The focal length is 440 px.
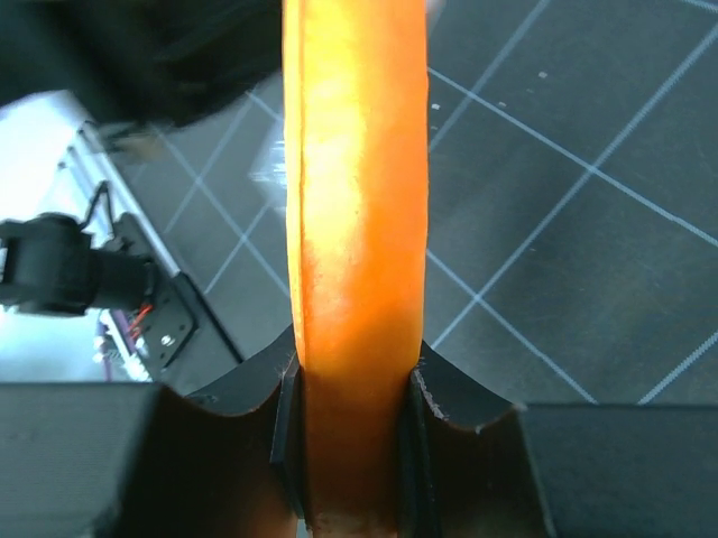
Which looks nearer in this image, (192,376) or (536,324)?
(536,324)

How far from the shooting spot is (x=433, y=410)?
0.065 m

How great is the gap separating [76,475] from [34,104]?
0.728m

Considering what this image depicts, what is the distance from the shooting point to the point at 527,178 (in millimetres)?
291

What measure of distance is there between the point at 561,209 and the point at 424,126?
0.223 m

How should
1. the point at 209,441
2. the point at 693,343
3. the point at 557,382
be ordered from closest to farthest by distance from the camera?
the point at 209,441, the point at 693,343, the point at 557,382

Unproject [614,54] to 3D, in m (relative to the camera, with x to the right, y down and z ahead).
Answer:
(0.159, -0.135, 0.273)

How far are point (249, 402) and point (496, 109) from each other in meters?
0.297

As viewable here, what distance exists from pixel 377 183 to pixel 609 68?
10.61 inches

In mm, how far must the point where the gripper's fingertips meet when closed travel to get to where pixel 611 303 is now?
184

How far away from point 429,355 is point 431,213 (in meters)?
0.235

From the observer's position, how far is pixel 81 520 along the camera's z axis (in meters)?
0.028

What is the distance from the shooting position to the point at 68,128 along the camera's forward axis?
24.66 inches

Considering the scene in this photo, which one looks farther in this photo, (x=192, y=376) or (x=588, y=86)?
(x=192, y=376)

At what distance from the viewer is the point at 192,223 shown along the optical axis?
468mm

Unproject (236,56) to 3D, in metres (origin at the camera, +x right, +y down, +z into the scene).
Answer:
(-0.042, -0.072, 0.149)

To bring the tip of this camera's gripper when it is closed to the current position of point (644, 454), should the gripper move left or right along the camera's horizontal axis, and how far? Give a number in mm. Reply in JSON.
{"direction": "right", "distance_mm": 23}

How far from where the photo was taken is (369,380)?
0.291 feet

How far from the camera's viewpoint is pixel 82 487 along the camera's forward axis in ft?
0.096

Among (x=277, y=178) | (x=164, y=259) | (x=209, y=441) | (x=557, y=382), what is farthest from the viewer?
(x=164, y=259)

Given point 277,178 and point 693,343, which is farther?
point 277,178

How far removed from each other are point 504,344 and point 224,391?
239 millimetres

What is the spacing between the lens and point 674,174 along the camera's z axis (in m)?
0.248

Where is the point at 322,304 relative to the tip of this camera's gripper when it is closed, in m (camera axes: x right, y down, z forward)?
(-0.005, -0.011, -0.064)

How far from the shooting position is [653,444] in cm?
3.1

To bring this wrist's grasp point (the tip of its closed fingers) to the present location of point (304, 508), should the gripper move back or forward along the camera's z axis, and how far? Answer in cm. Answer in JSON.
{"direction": "back", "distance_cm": 5.2}

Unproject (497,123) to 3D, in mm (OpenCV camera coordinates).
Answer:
(96, -102, 307)
